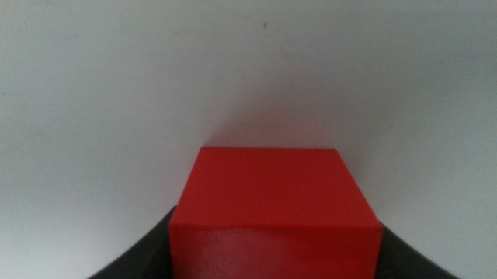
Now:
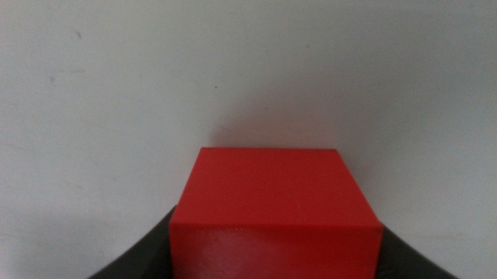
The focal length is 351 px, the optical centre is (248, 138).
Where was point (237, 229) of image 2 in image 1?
moved
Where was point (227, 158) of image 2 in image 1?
moved
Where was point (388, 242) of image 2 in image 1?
on the gripper
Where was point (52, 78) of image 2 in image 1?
out of view
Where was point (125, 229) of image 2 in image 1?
out of view
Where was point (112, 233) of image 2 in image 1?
out of view
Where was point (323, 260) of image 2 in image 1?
moved
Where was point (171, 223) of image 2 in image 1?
on the gripper
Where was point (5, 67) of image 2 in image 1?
out of view
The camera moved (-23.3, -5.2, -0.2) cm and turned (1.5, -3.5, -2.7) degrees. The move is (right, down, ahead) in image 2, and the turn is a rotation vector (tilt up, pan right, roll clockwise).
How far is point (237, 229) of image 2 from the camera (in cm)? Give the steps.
Match in image 1: it moved, so can't triangulate
Depth by eye ≈ 8.6 cm
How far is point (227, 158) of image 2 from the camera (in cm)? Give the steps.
Match in image 1: it moved, so can't triangulate
Depth by eye ≈ 12.7 cm
